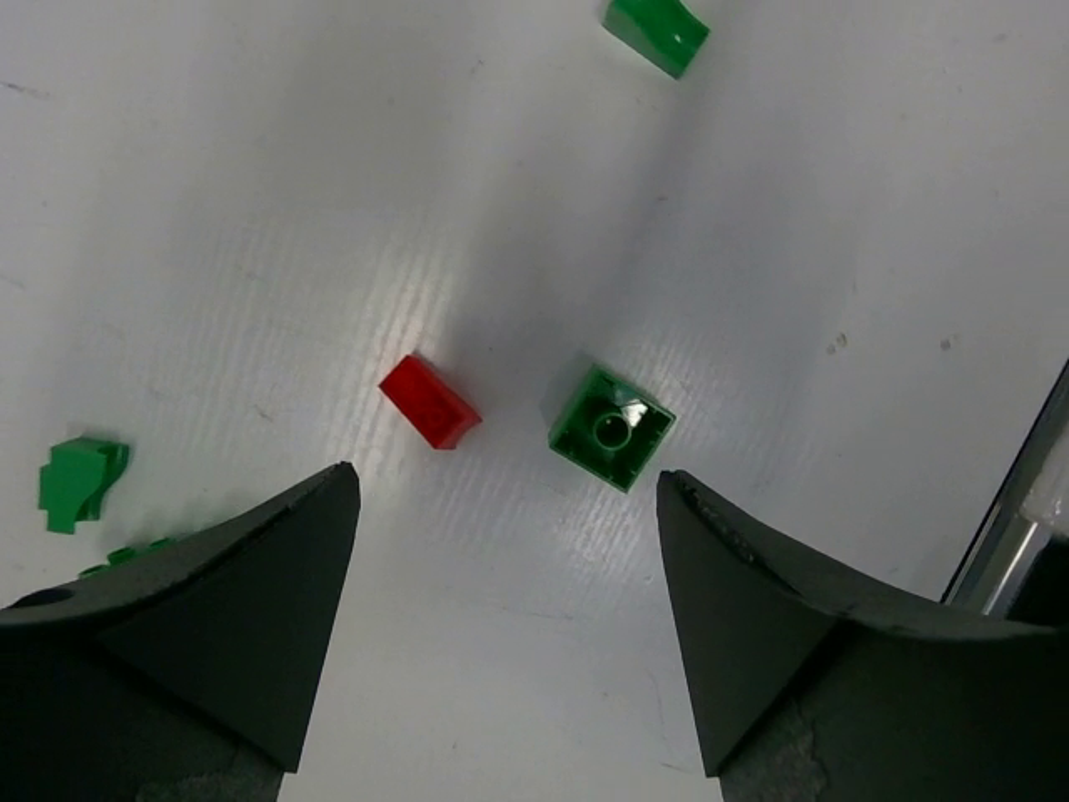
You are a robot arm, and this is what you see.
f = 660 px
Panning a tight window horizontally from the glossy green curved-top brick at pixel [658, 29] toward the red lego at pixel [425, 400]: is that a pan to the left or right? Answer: left
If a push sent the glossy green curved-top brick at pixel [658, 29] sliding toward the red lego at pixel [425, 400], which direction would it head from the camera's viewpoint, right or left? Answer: left
